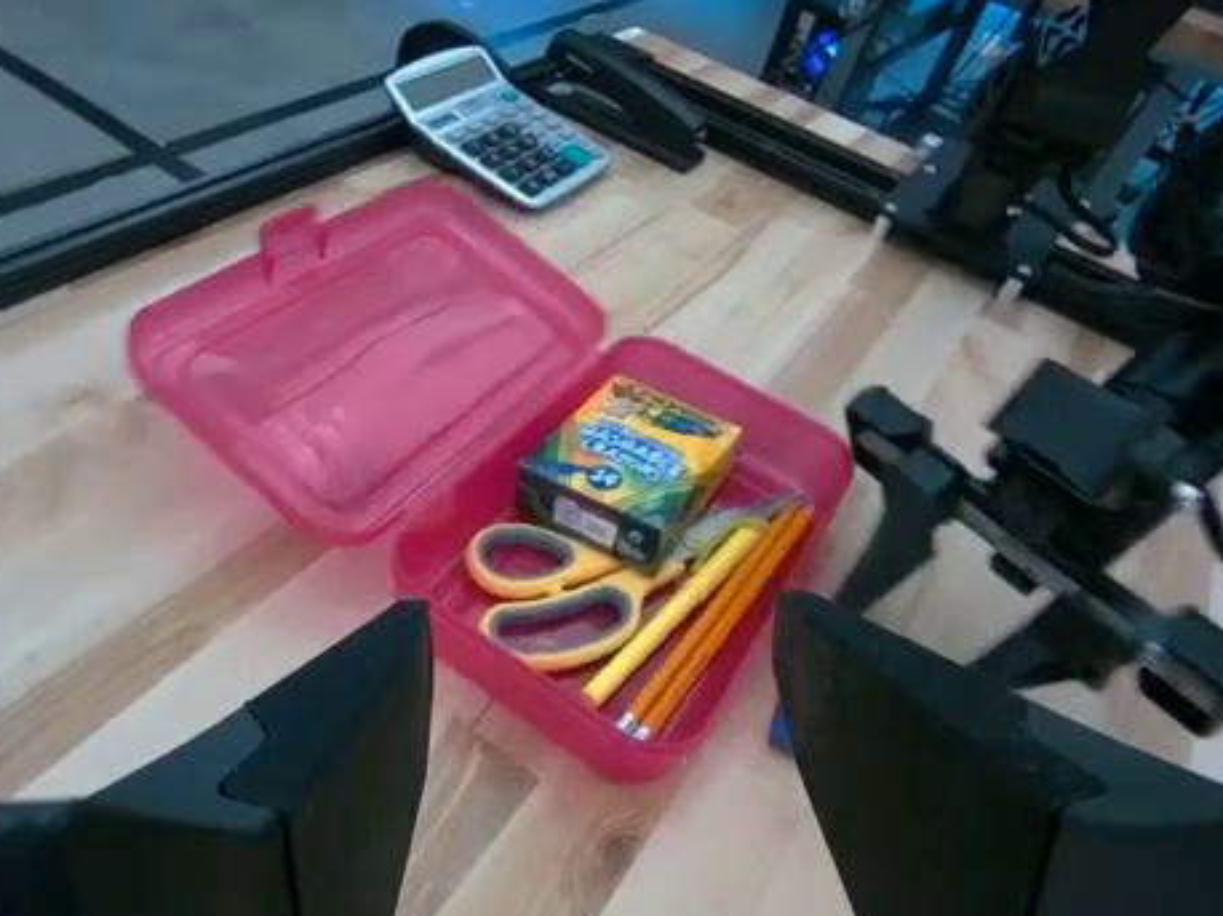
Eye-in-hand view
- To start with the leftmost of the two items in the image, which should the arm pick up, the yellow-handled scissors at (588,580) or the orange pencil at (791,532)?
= the yellow-handled scissors
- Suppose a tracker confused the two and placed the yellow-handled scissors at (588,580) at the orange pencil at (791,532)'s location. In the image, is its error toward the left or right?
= right
